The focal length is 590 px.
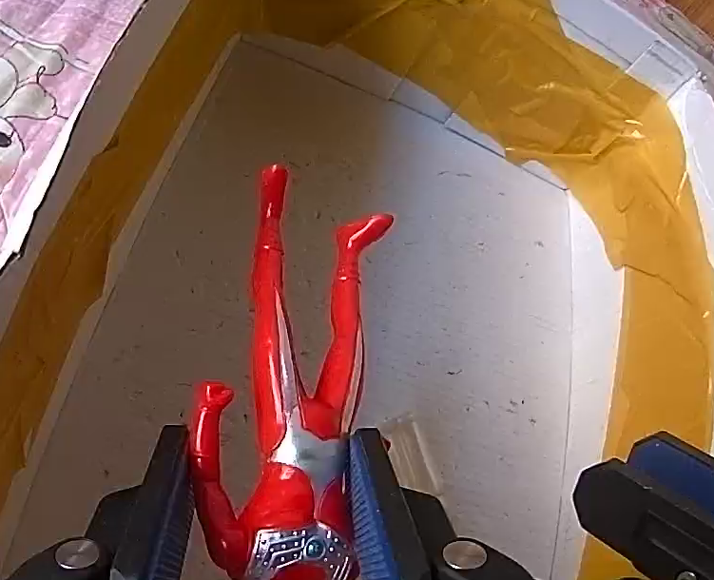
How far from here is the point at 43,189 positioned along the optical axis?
9.4cm

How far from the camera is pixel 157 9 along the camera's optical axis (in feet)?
0.47

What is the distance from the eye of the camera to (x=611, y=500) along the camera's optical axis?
0.12 metres

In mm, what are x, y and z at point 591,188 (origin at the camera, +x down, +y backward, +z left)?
(-58, -321, -139)

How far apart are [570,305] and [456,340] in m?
0.08

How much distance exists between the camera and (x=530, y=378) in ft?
0.90

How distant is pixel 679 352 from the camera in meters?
0.21

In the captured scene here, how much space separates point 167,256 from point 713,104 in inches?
10.29

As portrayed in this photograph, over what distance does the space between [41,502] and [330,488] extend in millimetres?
121

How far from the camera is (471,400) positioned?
256 millimetres

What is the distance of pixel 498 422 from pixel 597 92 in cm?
17.5

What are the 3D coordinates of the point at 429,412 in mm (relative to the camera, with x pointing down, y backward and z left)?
(52, -245, -32)

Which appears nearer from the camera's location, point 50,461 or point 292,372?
point 292,372

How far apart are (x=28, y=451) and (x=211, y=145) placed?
0.517 ft

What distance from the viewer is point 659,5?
0.58m

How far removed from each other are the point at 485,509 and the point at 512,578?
0.556ft

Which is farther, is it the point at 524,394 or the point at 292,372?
the point at 524,394

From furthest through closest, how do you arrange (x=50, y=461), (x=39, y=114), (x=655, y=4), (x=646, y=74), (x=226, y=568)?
1. (x=655, y=4)
2. (x=646, y=74)
3. (x=39, y=114)
4. (x=50, y=461)
5. (x=226, y=568)

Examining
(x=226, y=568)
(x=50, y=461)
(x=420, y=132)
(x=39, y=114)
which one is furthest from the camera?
(x=420, y=132)

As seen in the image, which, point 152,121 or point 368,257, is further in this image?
point 368,257

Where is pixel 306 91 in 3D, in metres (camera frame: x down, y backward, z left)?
(-0.105, -0.296, 0.025)

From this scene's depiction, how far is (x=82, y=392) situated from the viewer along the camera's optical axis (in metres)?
0.19

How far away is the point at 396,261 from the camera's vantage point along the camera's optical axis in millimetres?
272
